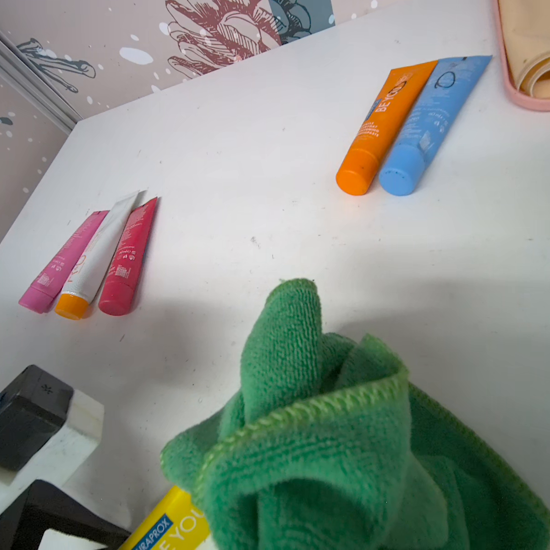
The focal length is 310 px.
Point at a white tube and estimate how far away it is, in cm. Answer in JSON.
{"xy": [80, 289], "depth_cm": 32.8}
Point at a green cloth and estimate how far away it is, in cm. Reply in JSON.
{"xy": [331, 459], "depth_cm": 5.9}
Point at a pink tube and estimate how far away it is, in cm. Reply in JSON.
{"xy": [43, 291], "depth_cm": 36.4}
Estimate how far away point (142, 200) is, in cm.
36.5
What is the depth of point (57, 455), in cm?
15.5
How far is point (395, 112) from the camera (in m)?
0.237
